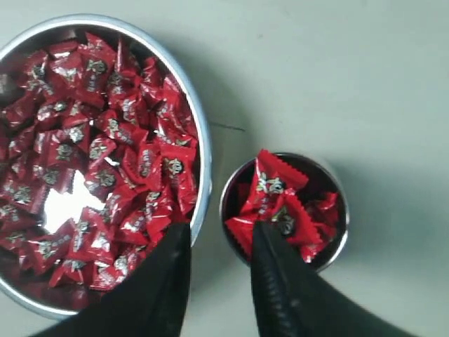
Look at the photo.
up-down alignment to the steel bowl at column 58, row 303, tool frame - 13.0 cm down
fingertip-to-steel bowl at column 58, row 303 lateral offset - 12.5 cm to the left
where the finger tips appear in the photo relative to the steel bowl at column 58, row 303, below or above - above
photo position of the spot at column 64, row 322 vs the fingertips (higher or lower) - lower
